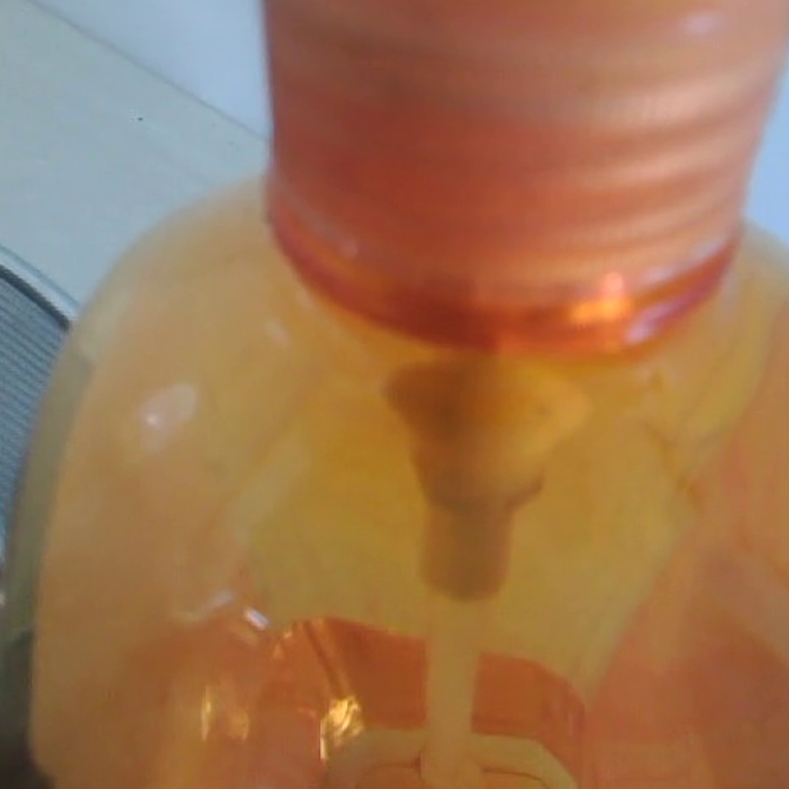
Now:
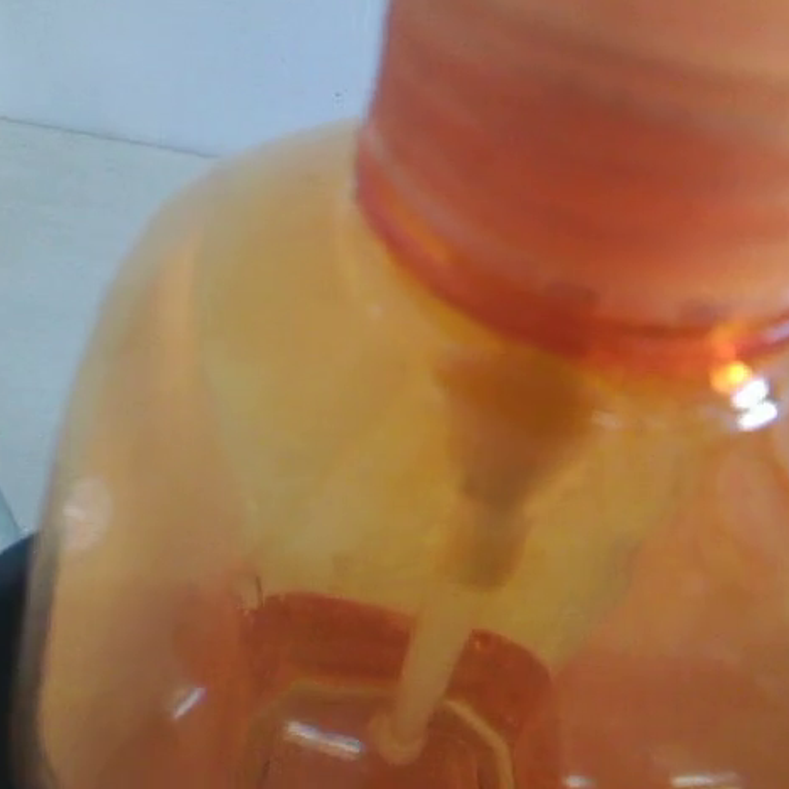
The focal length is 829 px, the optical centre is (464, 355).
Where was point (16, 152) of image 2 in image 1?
[238, 160]
